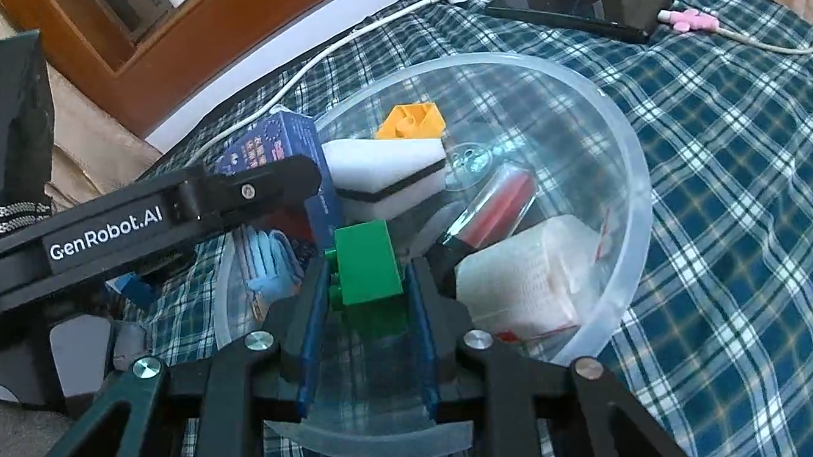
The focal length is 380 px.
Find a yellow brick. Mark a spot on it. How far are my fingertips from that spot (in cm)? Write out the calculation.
Where the fingertips would meet: at (368, 277), depth ≈ 12.9 cm
Yellow brick: at (412, 120), depth ≈ 22.6 cm
Forward = object depth - fingertip depth = 22.6 - 12.9 = 9.7 cm
Right of the fingertips ≈ 2.8 cm
Down from the fingertips ≈ -6.9 cm
Straight-line distance = √(forward² + right² + down²) = √(9.7² + 2.8² + (-6.9)²) = 12.2 cm
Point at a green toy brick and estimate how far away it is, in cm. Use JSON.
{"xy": [367, 260], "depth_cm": 11.9}
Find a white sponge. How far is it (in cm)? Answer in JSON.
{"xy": [385, 160], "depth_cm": 18.1}
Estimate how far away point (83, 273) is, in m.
0.07
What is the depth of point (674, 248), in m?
0.11
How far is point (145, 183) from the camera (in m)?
0.09
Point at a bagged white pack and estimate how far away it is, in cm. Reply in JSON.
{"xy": [525, 282], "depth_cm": 10.2}
